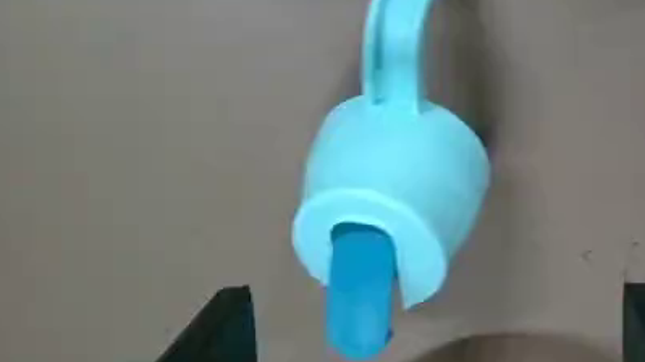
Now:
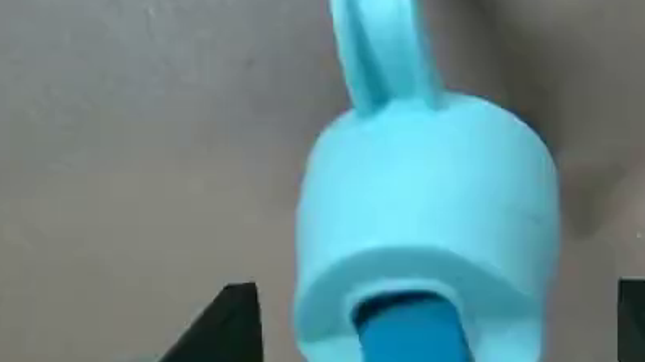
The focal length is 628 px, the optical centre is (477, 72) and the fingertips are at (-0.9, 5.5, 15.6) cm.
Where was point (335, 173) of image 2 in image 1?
[342, 138]
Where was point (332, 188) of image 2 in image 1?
[337, 147]
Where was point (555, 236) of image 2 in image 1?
[476, 215]
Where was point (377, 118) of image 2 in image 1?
[377, 108]
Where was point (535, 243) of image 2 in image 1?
[461, 218]
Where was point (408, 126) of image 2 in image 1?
[397, 119]
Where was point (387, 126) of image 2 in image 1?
[383, 115]
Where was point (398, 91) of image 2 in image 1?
[395, 93]
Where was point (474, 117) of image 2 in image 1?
[442, 124]
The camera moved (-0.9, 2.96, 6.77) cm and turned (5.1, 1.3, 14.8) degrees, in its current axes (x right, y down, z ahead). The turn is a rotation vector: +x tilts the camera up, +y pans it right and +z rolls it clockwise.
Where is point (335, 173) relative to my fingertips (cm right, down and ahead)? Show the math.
Same point in image 1: (342, 138)
Lens distortion: small
Without the rotation = (342, 138) rotated by (-5.1, -1.3, -14.8) degrees = (354, 230)
Parallax in y = 230 − 173 = 57 px
Pixels from centre = 230 − 72 = 158 px
Depth = (focal length × move down − pixels from centre × move ahead) ÷ parallax = (628 × 2.96 − 158 × 6.77) ÷ 57 = (1858.88 − 1069.66) ÷ 57 = 789.22 ÷ 57 = 13.8 cm
Right of the camera = (x − centre x) × depth ÷ focal length = (335 − 477) × 13.8 ÷ 628 = -3.1 cm
Down from the camera = (y − centre y) × depth ÷ focal length = (173 − 72) × 13.8 ÷ 628 = 2.2 cm
Offset = (right, down, depth) − fingertips = (-3.1, 2.2, 13.8) − (-0.9, 5.5, 15.6) = (-2.2, -3.3, -1.8) cm
Between the fingers? no
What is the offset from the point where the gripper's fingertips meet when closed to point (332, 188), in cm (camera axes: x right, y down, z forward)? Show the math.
Same point in image 1: (337, 147)
Lens distortion: small
Without the rotation = (337, 147) rotated by (-5.1, -1.3, -14.8) degrees = (351, 241)
Parallax in y = 241 − 188 = 53 px
Pixels from centre = 241 − 72 = 169 px
Depth = (focal length × move down − pixels from centre × move ahead) ÷ parallax = (628 × 2.96 − 169 × 6.77) ÷ 53 = (1858.88 − 1144.13) ÷ 53 = 714.75 ÷ 53 = 13.5 cm
Right of the camera = (x − centre x) × depth ÷ focal length = (332 − 477) × 13.5 ÷ 628 = -3.1 cm
Down from the camera = (y − centre y) × depth ÷ focal length = (188 − 72) × 13.5 ÷ 628 = 2.5 cm
Offset = (right, down, depth) − fingertips = (-3.1, 2.5, 13.5) − (-0.9, 5.5, 15.6) = (-2.2, -3.0, -2.1) cm
Between the fingers? no
